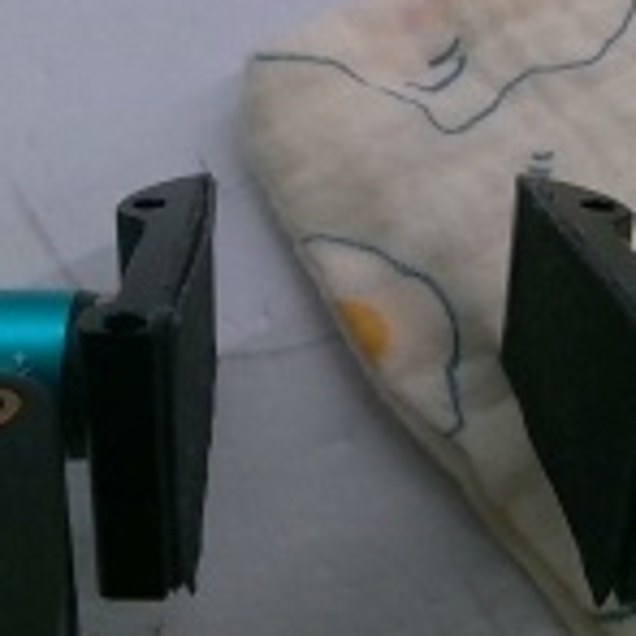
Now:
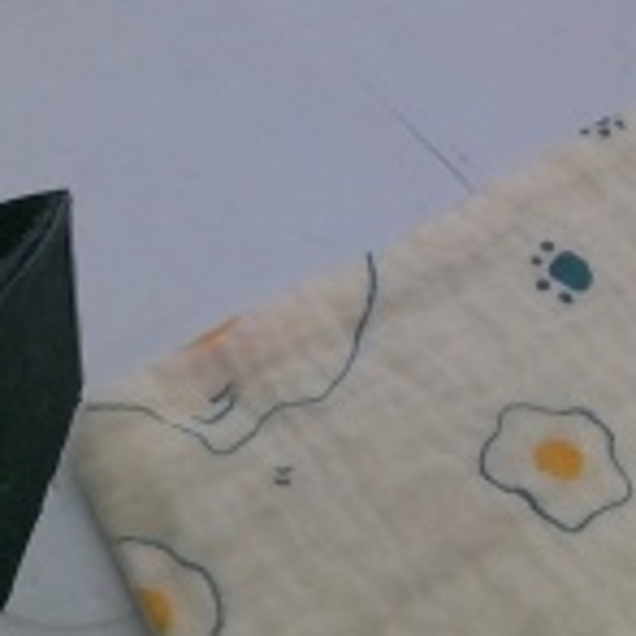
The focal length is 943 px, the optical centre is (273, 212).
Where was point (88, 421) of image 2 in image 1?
[258, 79]
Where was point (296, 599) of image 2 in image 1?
hidden
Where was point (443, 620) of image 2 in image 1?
out of view
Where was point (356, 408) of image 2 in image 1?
out of view
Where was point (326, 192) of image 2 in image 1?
out of view
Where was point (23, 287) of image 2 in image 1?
on the gripper
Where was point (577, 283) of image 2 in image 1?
out of view
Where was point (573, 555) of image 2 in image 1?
out of view
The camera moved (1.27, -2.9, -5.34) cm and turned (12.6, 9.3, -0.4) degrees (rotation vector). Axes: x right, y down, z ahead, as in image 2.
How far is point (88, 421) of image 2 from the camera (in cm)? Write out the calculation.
In image 1: (258, 79)
Lens distortion: small
Corrected for the turn = (258, 79) rotated by (-12.6, -9.3, 0.4) degrees = (103, 287)
Disparity in y = 287 - 421 = -134 px
Pixels from centre = 287 - 212 = 75 px
Depth = (focal length × move down - pixels from centre × move ahead) / disparity = (943 × (-2.9) - 75 × (-5.34)) / (-134) = (-2734.7 - (-400.5)) / (-134) = -2334.2 / (-134) = 17.4 cm
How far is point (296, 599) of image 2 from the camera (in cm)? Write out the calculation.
In image 1: hidden, so can't triangulate
Estimated depth ≈ 16.4 cm
